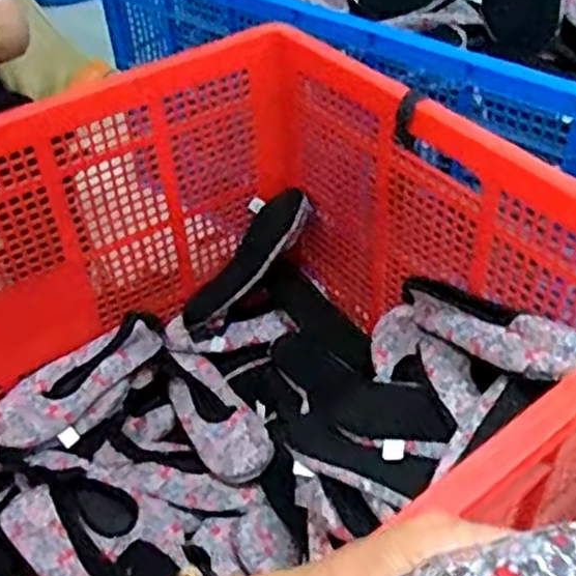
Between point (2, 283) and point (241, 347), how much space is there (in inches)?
14.77

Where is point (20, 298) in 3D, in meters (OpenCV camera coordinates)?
(-0.358, 0.014, 0.990)

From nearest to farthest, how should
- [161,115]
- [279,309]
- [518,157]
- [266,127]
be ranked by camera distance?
1. [518,157]
2. [161,115]
3. [266,127]
4. [279,309]

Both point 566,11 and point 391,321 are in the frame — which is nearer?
point 391,321

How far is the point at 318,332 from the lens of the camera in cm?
117.1

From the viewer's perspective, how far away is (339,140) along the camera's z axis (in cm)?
112.4

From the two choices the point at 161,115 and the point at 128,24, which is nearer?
the point at 161,115

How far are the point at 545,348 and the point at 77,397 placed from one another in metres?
0.62

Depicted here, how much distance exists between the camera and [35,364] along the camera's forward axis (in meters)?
1.06

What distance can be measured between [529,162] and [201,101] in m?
0.44

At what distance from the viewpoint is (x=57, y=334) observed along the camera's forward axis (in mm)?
1057

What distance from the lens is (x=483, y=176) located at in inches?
32.70

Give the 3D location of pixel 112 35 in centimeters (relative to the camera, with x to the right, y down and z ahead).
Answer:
(-32.5, -46.8, 134.9)

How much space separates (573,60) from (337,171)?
0.61m

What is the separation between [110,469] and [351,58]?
66.6 cm

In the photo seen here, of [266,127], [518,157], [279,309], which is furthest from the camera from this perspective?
[279,309]

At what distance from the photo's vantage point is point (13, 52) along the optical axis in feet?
3.54

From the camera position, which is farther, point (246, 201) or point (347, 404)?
point (246, 201)

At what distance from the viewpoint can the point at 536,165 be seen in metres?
0.79

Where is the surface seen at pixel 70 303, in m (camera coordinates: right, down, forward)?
(-0.306, 0.021, 1.045)

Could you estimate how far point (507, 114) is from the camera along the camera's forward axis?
971 millimetres

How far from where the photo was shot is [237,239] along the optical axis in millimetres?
1169

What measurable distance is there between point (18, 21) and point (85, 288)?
413 millimetres
